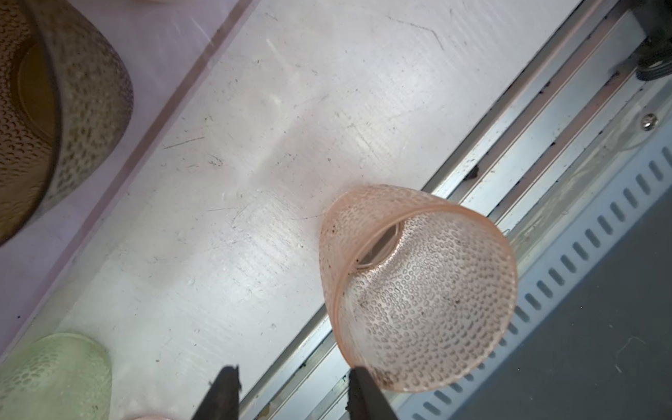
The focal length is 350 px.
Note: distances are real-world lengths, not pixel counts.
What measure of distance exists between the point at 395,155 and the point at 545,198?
0.341 feet

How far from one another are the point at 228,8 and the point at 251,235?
0.357ft

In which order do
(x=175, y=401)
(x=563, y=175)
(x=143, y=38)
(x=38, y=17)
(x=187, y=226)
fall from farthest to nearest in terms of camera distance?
(x=563, y=175) > (x=175, y=401) > (x=187, y=226) > (x=143, y=38) > (x=38, y=17)

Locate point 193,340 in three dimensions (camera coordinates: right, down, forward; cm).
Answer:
(-8.6, 7.3, 20.0)

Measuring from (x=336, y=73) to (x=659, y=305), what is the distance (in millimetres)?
288

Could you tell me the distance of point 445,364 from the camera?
0.156 m

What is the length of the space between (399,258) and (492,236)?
0.075m

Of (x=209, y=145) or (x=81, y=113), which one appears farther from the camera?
(x=209, y=145)

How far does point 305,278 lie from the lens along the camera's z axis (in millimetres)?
208

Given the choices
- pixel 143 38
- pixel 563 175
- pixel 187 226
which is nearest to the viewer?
pixel 143 38

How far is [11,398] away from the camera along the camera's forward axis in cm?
12.8

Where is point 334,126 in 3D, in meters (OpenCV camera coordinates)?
(-0.002, -0.043, 0.187)

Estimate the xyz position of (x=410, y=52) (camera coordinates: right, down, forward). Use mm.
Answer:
(38, -78, 187)

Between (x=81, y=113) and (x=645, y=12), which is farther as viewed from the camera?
(x=645, y=12)

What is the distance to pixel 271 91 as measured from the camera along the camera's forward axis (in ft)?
0.565

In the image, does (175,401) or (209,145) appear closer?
(209,145)

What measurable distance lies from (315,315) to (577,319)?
0.188 meters

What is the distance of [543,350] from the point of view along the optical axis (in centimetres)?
27.1

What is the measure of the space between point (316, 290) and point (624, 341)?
0.239 m

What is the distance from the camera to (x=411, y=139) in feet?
0.661

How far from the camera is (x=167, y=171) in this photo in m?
0.169

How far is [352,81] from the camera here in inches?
7.19

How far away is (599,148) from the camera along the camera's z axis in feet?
0.766
